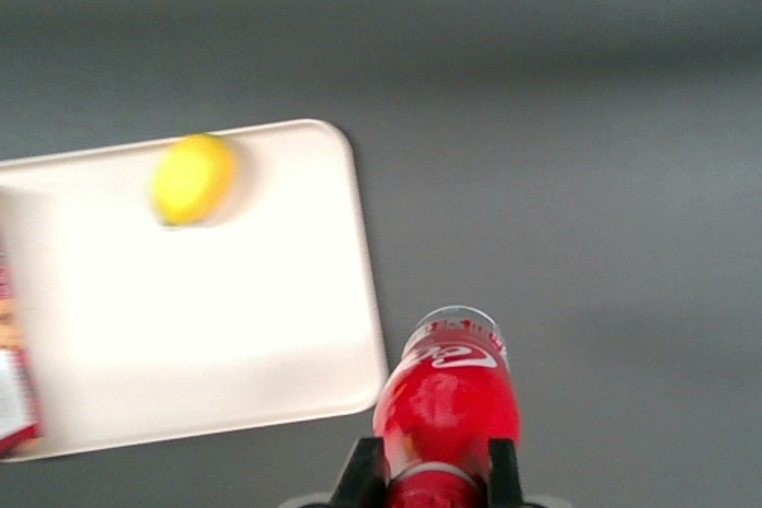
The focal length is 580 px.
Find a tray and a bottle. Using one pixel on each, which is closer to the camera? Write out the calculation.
Tray: at (203, 346), depth ≈ 51.3 cm
Bottle: at (444, 468), depth ≈ 13.8 cm
Comparison: 13.8 < 51.3
Closer to the camera: bottle
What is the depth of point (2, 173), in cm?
49.9
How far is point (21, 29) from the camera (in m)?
0.49
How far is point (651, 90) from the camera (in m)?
0.51
